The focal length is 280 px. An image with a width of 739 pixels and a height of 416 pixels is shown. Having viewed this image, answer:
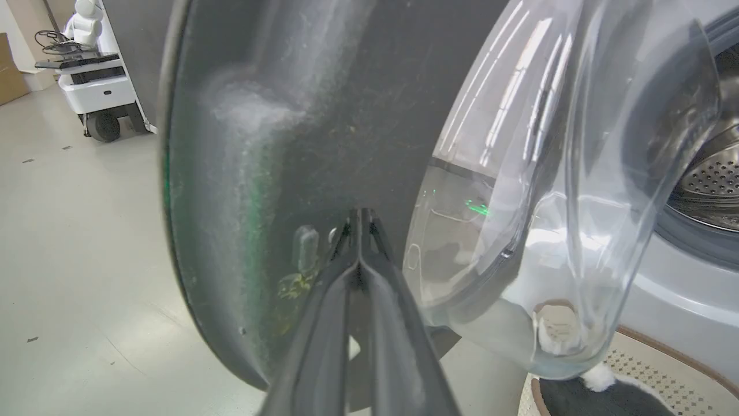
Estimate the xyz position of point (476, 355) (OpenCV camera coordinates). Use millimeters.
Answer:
(225, 322, 578)

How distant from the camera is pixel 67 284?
0.74 metres

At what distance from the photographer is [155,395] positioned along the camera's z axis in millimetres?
540

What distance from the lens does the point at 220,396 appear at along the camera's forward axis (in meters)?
0.54

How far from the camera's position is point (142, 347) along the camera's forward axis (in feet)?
2.04

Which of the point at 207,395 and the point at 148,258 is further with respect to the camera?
the point at 148,258

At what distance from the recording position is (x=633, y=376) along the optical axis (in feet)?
1.49

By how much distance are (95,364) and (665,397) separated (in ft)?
3.59

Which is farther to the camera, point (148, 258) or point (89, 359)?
point (148, 258)

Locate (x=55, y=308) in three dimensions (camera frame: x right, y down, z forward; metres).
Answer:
(-0.799, 0.277, 0.677)

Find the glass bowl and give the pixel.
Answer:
(549, 190)

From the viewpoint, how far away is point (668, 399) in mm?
421

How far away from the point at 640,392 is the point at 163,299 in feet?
3.26

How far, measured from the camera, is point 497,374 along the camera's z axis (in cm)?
54.4

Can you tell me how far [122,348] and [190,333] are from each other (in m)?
0.15

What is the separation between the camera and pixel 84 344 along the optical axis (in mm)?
615

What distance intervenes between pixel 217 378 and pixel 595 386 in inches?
26.72
